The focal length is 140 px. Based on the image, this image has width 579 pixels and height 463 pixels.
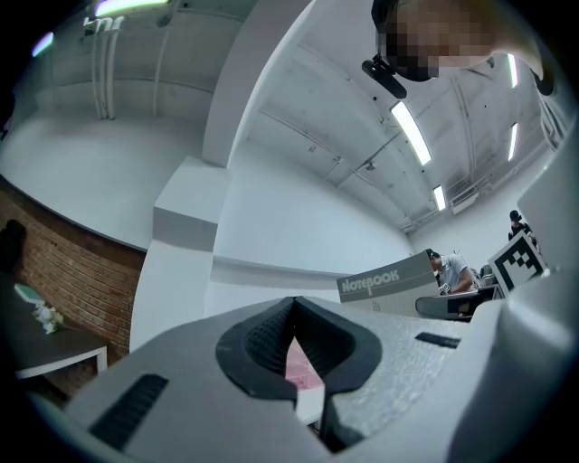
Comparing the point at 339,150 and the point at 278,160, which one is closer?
the point at 278,160

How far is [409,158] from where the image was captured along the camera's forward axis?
6.651 feet

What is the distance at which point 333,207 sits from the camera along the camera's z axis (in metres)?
2.009

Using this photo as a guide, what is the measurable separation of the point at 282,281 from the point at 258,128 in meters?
1.909

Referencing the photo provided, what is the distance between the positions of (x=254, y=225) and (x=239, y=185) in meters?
0.454

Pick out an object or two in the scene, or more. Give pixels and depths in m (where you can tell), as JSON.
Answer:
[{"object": "notebook", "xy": [384, 288], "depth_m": 0.217}, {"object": "pink organizer", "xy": [298, 366]}]

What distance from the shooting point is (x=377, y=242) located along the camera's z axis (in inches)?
93.34

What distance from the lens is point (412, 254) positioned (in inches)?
148.88

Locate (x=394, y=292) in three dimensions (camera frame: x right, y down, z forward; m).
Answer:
(0.189, 0.114, 0.201)

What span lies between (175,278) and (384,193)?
3.862 m

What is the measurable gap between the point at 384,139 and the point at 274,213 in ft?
7.365

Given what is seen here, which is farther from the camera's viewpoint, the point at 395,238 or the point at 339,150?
the point at 395,238

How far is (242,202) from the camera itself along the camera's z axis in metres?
1.176

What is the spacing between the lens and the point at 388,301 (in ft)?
0.673

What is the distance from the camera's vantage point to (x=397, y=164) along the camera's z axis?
7.157 ft

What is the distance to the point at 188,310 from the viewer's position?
0.592 metres

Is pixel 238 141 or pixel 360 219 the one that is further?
pixel 360 219

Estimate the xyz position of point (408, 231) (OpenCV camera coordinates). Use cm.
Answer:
(435.3, 7.2, 414.5)
